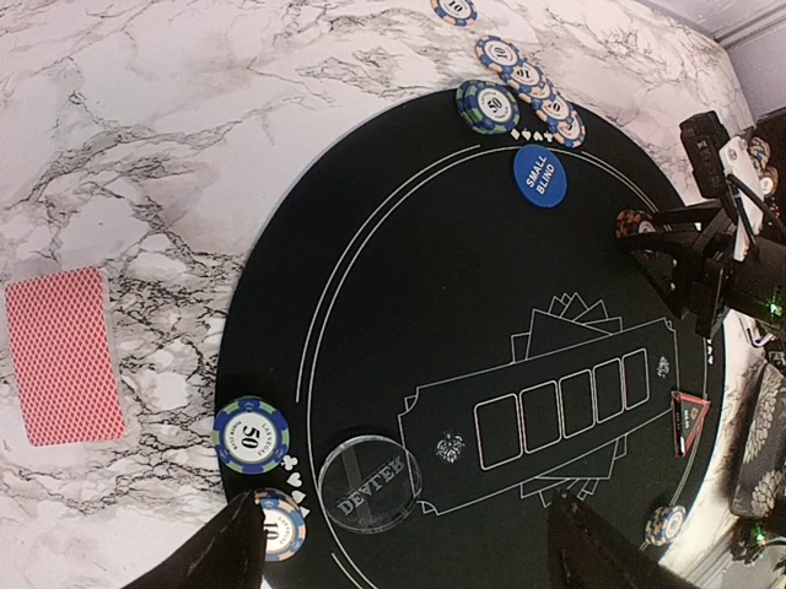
### Suppose a hand passes sideways just in front of the lens, blocking the red-backed card at (66, 385) earlier than the red-edged triangle. From which side, left or right, did it enter?
left

### Suppose the red-edged triangle is moved to where the red-backed card at (66, 385) now sits. Which way does it go in the image, left or right?
left

### Suppose the red-edged triangle and the red-backed card at (66, 385) were shifted, keeping their distances from the camera, so it looked straight through both. Which would be in front, the red-edged triangle or the red-backed card at (66, 385)?
the red-backed card

